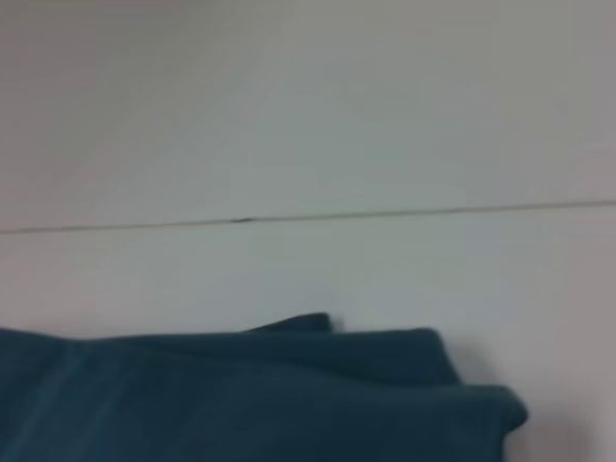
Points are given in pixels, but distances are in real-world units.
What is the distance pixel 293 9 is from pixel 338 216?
286 mm

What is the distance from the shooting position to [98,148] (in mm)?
462

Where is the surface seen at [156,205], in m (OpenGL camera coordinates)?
(-0.094, 0.016, -0.394)

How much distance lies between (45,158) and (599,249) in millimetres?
373

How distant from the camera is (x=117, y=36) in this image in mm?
612

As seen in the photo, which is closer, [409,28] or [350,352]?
[350,352]

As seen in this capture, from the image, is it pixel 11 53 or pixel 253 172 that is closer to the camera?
pixel 253 172

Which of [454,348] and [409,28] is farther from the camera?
[409,28]

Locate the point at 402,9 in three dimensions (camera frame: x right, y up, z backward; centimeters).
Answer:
(7.5, 17.6, -51.5)

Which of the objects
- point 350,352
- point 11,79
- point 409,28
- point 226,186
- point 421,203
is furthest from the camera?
point 11,79

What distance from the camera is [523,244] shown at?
0.303 metres

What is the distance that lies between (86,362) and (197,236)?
99 millimetres

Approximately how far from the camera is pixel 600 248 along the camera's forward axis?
0.291 metres

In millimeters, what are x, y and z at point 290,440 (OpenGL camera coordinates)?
(-7, -78, -238)

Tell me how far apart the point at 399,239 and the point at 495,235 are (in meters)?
0.046

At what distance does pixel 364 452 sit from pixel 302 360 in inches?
2.00

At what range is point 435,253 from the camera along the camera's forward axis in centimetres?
31.1

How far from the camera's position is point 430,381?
0.252 meters

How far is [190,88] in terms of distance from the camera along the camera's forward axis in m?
0.500

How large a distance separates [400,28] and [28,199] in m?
0.297

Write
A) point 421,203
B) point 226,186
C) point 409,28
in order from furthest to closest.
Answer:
1. point 409,28
2. point 226,186
3. point 421,203

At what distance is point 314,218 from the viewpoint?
351mm

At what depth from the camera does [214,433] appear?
0.250m
